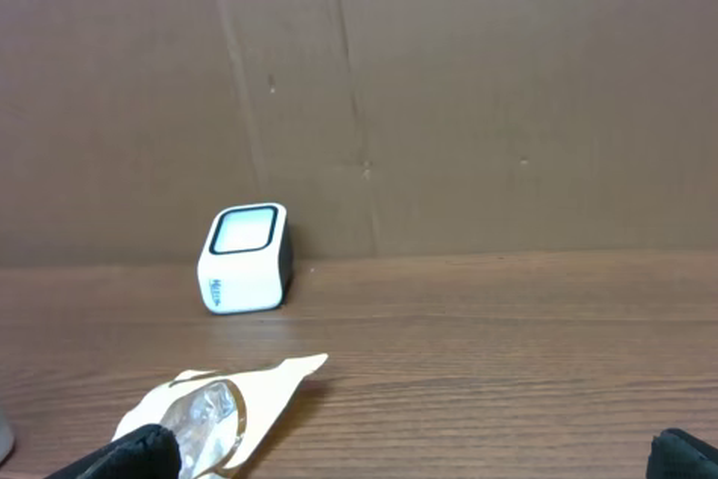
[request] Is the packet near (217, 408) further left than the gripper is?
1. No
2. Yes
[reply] 2
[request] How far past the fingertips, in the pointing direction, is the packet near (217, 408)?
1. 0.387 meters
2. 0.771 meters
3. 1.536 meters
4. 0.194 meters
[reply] 4
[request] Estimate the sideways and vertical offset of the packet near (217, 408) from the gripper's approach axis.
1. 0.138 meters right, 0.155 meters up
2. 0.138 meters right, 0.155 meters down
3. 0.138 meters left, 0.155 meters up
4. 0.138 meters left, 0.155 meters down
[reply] 4
